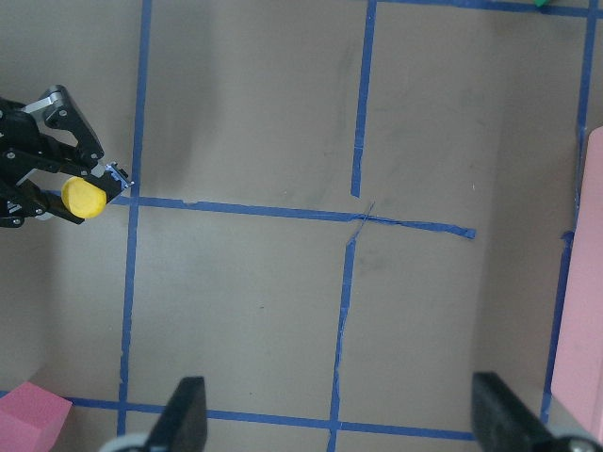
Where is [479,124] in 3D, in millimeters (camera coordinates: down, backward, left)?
(-111, -470, -190)

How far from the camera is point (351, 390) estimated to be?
495mm

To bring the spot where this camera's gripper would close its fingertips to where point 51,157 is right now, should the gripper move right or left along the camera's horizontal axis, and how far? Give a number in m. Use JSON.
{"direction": "left", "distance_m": 0.211}

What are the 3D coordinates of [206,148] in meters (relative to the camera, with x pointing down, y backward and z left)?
(-0.087, -0.479, 0.105)

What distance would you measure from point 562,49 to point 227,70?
35.7 cm

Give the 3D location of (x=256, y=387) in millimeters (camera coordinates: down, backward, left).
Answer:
(182, -497, 52)

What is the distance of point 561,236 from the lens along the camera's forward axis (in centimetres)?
47.7

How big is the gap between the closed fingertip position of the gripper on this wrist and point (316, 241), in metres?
0.33

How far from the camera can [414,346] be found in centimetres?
49.0

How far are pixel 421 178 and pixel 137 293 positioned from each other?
0.34 meters

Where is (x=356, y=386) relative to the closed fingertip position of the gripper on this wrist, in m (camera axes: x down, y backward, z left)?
(0.122, -0.334, -0.049)

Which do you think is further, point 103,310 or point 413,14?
point 103,310

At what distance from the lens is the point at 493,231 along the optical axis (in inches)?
18.83

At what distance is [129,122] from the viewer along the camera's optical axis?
47.9 centimetres

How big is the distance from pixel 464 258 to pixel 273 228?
21.3 centimetres

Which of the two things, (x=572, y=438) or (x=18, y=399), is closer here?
(x=572, y=438)

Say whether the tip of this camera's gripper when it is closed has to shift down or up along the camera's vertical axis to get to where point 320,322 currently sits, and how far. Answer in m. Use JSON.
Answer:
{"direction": "down", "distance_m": 0.049}

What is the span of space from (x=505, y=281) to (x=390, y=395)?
18.0cm

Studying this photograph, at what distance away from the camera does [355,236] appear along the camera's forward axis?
18.99 inches

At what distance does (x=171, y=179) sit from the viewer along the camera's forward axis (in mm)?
482

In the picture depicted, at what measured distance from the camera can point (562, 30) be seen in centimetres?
46.1

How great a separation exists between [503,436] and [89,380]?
498 millimetres

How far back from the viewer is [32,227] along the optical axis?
1.607ft

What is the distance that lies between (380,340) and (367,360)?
0.03 m

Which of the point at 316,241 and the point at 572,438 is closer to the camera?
the point at 572,438
